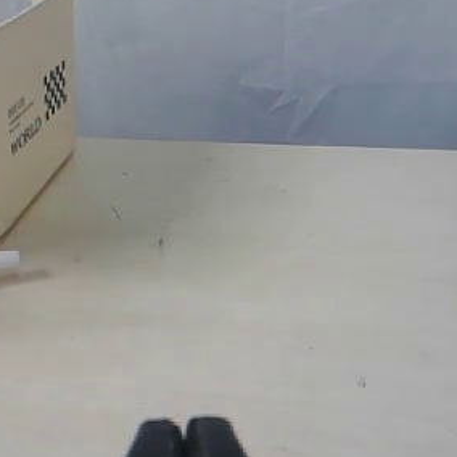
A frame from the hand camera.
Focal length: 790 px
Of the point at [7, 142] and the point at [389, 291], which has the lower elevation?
The point at [389, 291] is lower.
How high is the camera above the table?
It's 0.269 m up.
